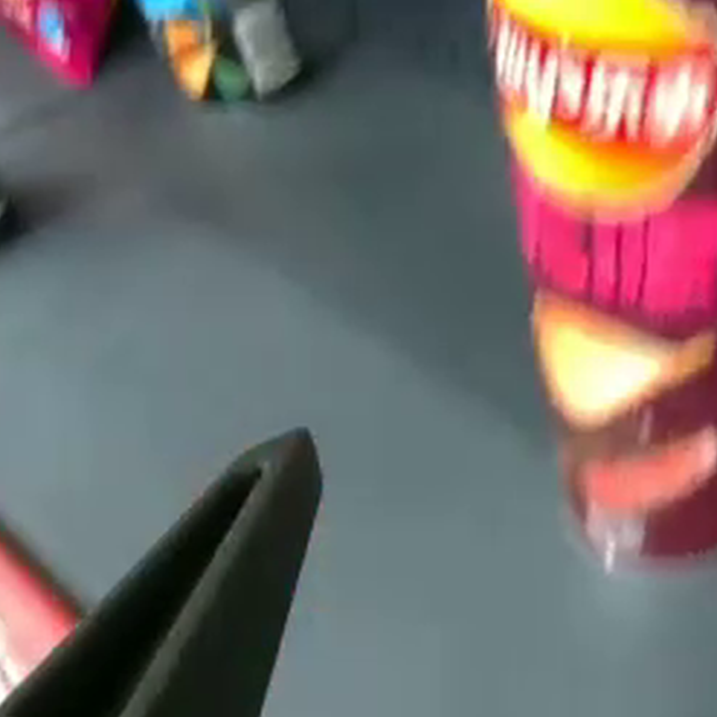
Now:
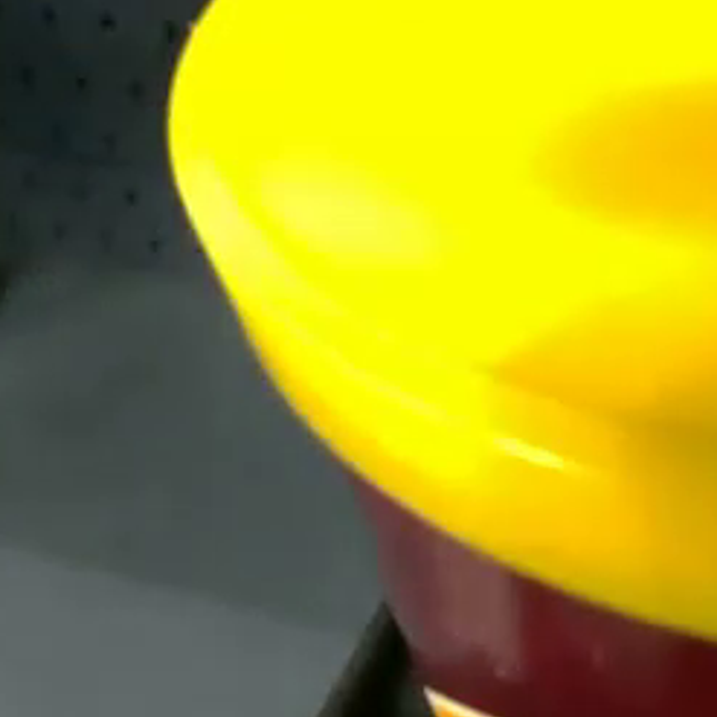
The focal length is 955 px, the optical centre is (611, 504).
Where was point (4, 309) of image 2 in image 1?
[328, 84]
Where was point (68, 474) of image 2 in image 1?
[324, 222]
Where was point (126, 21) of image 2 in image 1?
out of view
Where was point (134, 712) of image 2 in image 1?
[302, 410]
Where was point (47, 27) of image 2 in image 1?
out of view
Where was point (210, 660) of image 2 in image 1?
[370, 388]
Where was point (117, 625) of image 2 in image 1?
[315, 343]
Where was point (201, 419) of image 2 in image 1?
[439, 203]
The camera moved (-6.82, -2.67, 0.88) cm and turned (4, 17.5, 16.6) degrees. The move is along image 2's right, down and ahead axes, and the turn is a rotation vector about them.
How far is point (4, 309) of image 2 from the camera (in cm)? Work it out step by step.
Match in image 1: (328, 84)
Lens distortion: small
With the camera's turn undone = (328, 84) rotated by (-4, -17.5, -16.6) degrees = (-140, 253)
Disparity in x = -140 - 4 = -144 px
Pixels from centre = -140 - 611 = -751 px
Depth = (focal length * move right - pixels from centre * move ahead) / disparity = (955 * (-6.82) - (-751) * 0.88) / (-144) = (-6513.1 - (-660.88)) / (-144) = -5852.22 / (-144) = 40.6 cm
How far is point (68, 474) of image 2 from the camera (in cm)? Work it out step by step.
Match in image 1: (324, 222)
Lens distortion: small
With the camera's turn undone = (324, 222) rotated by (-4, -17.5, -16.6) degrees = (-101, 405)
Disparity in x = -101 - 68 = -169 px
Pixels from centre = -101 - 611 = -712 px
Depth = (focal length * move right - pixels from centre * move ahead) / disparity = (955 * (-6.82) - (-712) * 0.88) / (-169) = (-6513.1 - (-626.56)) / (-169) = -5886.54 / (-169) = 34.8 cm
